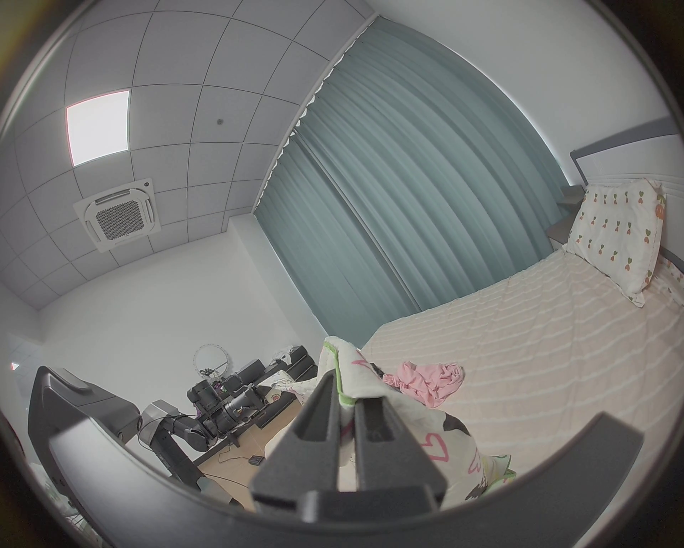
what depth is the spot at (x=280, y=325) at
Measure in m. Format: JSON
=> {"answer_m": 2.801}
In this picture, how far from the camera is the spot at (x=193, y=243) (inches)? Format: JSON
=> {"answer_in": 100.9}
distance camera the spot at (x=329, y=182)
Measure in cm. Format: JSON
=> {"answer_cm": 190.8}
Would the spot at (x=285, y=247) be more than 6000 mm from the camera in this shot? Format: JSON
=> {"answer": false}
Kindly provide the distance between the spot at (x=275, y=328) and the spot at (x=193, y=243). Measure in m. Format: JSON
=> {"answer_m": 2.006}
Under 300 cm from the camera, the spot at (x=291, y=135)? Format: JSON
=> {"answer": true}
